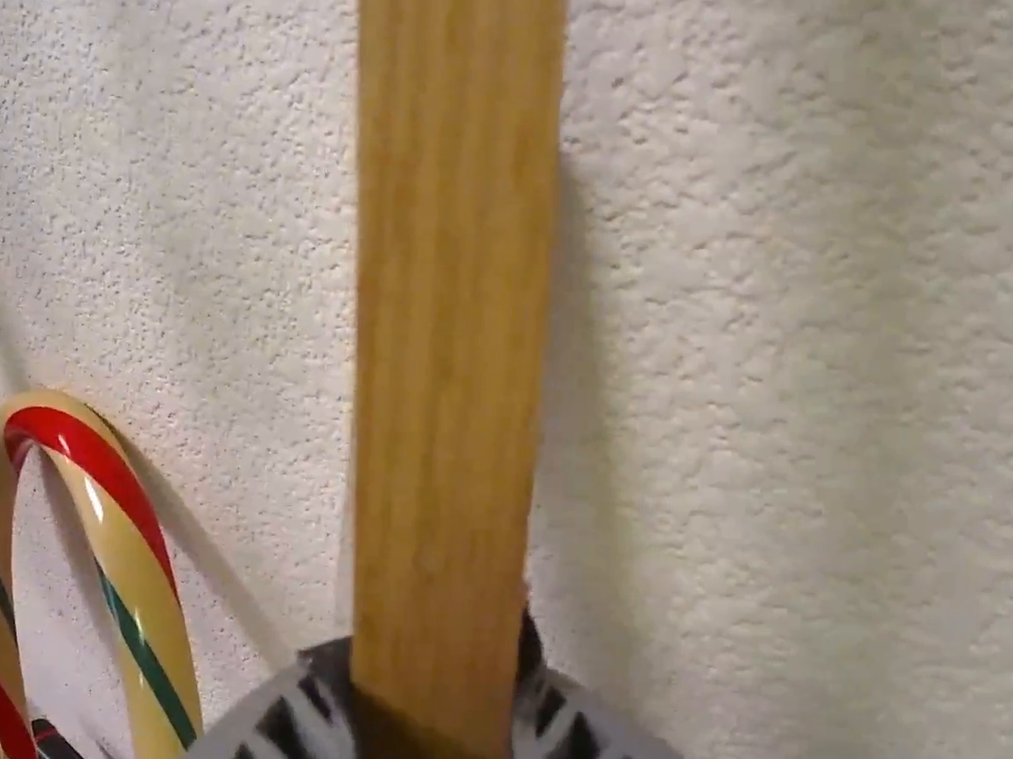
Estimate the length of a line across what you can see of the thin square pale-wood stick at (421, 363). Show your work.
Real span ≈ 2.2 cm
Endpoints: (355, 361), (543, 367)
Span in the image = √((543 − 355)² + (367 − 361)²) = 188 px
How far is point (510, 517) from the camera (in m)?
0.102
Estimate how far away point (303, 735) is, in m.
0.101
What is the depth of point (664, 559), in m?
0.169
